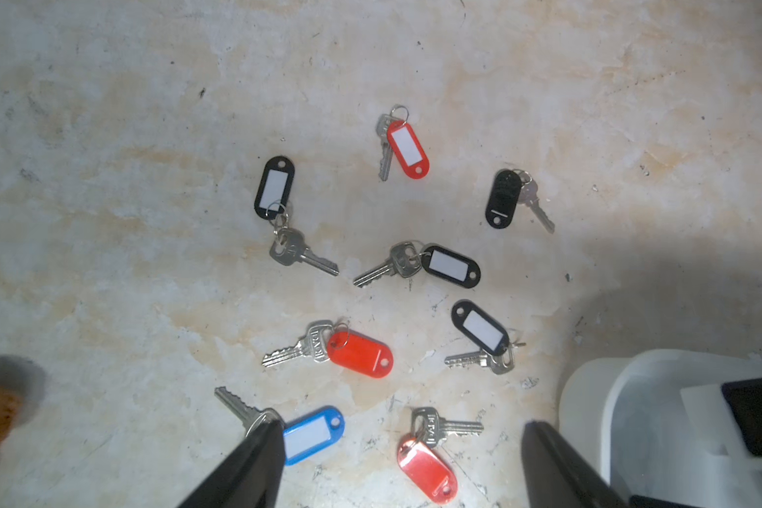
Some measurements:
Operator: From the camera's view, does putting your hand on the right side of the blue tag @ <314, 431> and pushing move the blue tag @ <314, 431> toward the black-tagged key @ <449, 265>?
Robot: no
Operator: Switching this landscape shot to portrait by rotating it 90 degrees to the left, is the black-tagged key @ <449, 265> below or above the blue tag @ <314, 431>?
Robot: above
